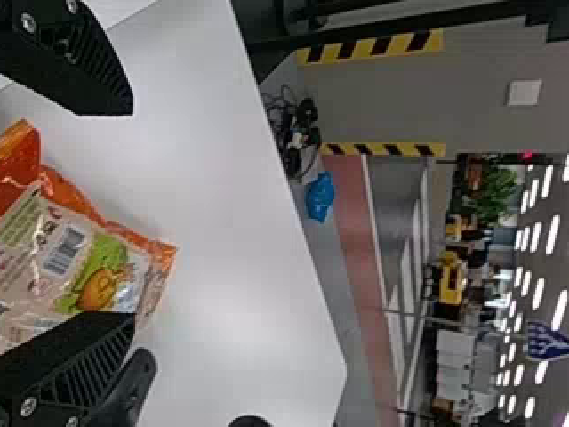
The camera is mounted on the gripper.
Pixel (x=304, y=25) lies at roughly 222.5 cm from the camera.
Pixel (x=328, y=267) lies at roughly 297.3 cm from the camera.
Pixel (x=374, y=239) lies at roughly 422.4 cm from the camera.
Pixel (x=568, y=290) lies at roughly 669.1 cm from the camera.
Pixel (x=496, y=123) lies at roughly 204.4 cm from the camera.
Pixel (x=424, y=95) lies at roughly 210.3 cm from the camera.
